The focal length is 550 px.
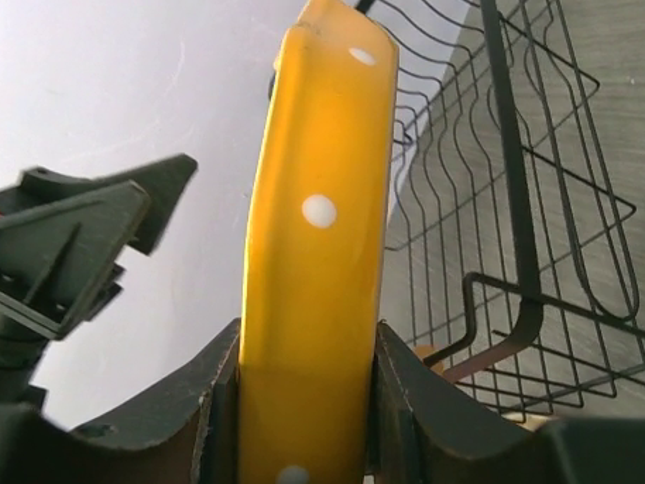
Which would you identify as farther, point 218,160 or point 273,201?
point 218,160

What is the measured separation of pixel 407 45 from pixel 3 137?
1.558ft

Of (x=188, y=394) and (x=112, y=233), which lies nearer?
(x=188, y=394)

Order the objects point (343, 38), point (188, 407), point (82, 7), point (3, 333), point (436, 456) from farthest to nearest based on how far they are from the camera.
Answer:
point (82, 7)
point (3, 333)
point (343, 38)
point (188, 407)
point (436, 456)

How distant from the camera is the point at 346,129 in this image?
107mm

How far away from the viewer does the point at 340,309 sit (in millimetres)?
103

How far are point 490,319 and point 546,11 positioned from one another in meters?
0.299

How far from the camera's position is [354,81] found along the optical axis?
0.110m

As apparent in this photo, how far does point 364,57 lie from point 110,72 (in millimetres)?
578

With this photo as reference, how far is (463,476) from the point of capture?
0.051 metres

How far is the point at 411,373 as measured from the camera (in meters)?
0.101

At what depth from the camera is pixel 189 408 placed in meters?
0.082

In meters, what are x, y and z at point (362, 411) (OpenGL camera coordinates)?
(0.008, -0.033, -0.107)

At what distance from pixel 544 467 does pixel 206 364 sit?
0.075 metres

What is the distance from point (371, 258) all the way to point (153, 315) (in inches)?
25.90

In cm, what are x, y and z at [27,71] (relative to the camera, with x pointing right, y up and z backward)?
(-31.3, 18.1, -59.0)

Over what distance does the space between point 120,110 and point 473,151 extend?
395 millimetres

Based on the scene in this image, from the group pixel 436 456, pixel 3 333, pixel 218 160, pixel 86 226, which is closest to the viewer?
pixel 436 456

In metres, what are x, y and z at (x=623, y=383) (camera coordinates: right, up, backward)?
(0.207, -0.097, -0.373)

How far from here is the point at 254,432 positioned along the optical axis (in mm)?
101

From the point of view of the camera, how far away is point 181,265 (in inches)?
27.89

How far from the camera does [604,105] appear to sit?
44.9 centimetres

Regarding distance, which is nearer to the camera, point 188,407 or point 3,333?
point 188,407
